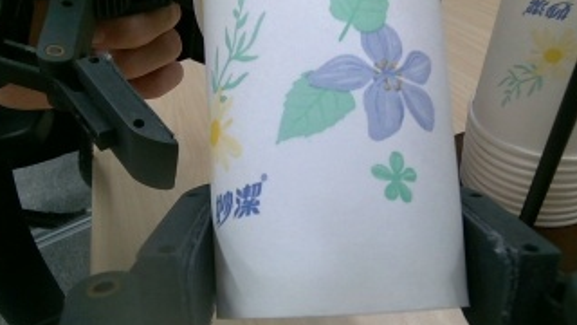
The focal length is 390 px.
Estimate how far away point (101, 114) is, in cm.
11.2
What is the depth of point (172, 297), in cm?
6.2
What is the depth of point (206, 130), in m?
0.34
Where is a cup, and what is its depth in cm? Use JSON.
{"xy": [339, 152], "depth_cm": 6.4}
